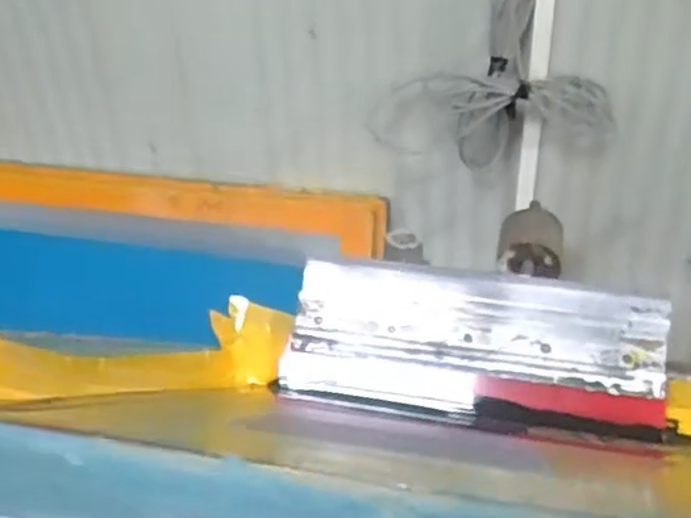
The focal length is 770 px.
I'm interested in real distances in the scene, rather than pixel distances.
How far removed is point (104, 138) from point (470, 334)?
820mm

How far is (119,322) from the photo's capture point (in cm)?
132.5

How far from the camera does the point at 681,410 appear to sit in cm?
65.9

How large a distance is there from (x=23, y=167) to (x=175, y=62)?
339 millimetres

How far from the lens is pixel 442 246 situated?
119.0cm

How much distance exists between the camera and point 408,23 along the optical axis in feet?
3.41

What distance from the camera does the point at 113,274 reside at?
4.300 feet

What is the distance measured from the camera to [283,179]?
3.925ft

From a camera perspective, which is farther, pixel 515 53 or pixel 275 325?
pixel 515 53

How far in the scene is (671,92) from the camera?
0.98 metres

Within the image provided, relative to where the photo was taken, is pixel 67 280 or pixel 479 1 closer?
pixel 479 1

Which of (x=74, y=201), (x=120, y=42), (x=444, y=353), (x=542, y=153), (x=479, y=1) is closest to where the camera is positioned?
(x=444, y=353)

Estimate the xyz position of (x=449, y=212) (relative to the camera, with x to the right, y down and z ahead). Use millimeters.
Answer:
(159, -71, 1166)

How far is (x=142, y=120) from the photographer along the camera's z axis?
1237 mm

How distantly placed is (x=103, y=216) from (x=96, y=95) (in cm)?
19.6

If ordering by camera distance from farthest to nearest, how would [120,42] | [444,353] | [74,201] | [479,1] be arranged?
[74,201], [120,42], [479,1], [444,353]

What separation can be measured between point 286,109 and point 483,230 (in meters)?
0.36

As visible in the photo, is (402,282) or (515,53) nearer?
(402,282)

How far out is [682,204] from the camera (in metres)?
1.08

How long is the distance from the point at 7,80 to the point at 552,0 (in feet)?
2.88

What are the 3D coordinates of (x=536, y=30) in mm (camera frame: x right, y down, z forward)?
(245, -293, 976)

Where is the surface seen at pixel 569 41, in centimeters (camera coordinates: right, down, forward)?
(29.0, -28.2, 98.4)

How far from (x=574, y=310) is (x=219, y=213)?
2.281ft
